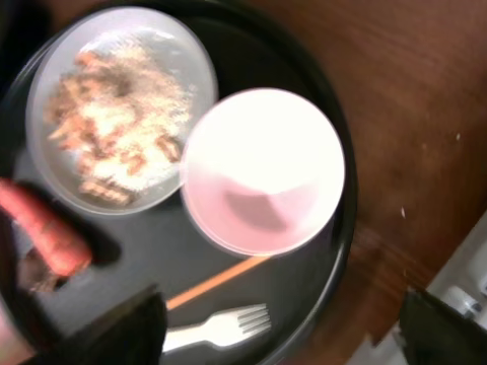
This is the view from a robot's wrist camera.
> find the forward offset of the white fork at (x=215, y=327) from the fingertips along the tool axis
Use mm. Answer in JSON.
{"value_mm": 124}
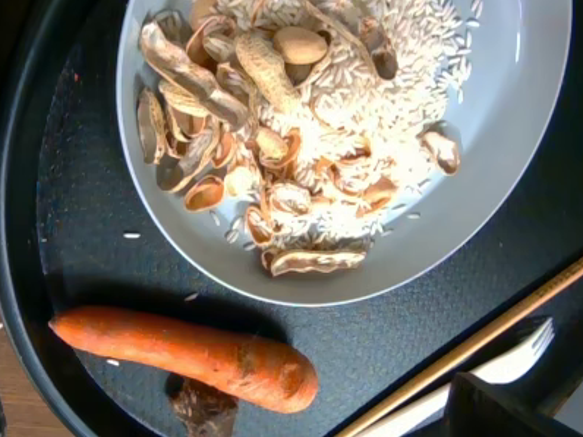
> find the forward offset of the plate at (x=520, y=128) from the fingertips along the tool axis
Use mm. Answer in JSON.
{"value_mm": 140}
